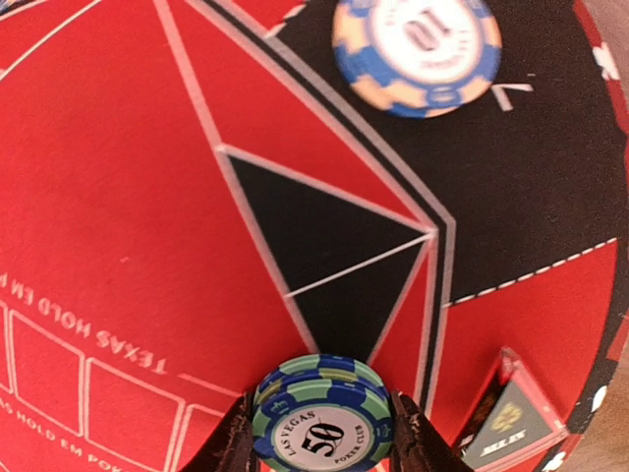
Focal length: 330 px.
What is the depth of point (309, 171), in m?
0.08
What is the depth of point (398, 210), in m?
0.08
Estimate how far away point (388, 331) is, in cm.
9.0
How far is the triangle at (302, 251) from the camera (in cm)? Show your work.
True size ≈ 2.6 cm
Endpoints: (289, 287), (326, 192)
Size in pixels = sqrt((326 - 289)^2 + (287 - 192)^2) = 102 px
Distance = focal length * true size / size in pixels = 330 * 2.6 / 102 = 8.4 cm
